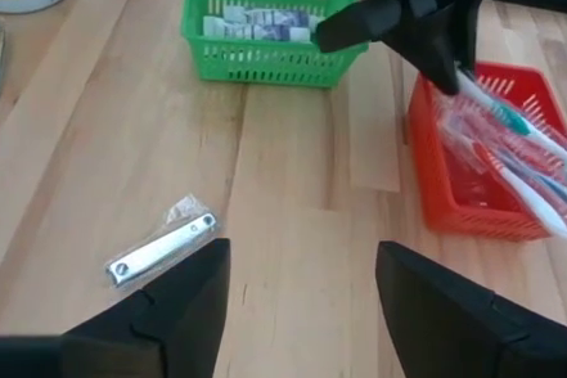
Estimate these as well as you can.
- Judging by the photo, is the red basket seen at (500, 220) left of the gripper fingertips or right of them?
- Right.
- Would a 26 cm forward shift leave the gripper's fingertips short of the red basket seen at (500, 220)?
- No.
